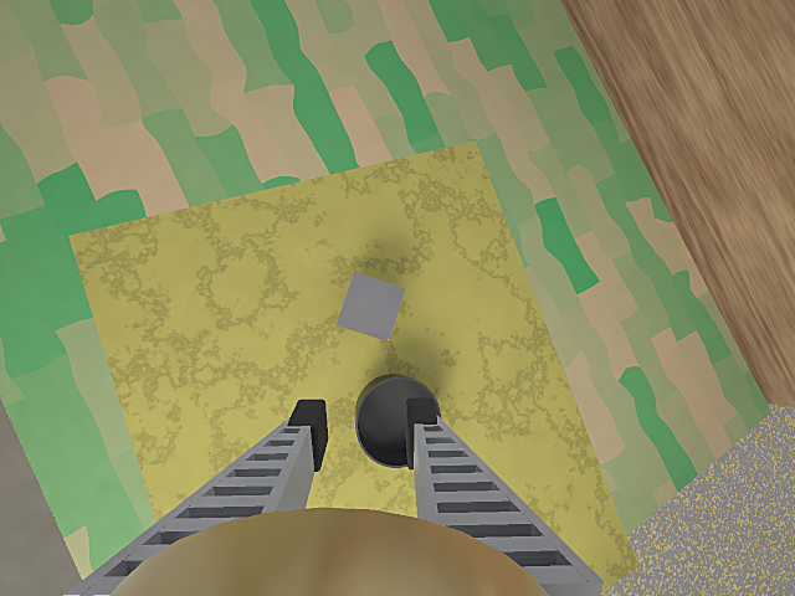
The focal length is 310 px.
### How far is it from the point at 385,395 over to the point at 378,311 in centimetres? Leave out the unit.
9.7

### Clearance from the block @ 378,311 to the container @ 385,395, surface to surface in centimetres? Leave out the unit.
3.6

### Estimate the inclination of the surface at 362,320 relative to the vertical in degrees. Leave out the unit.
90

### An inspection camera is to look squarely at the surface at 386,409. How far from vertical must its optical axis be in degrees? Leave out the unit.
0

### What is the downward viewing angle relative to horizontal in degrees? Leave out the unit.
76

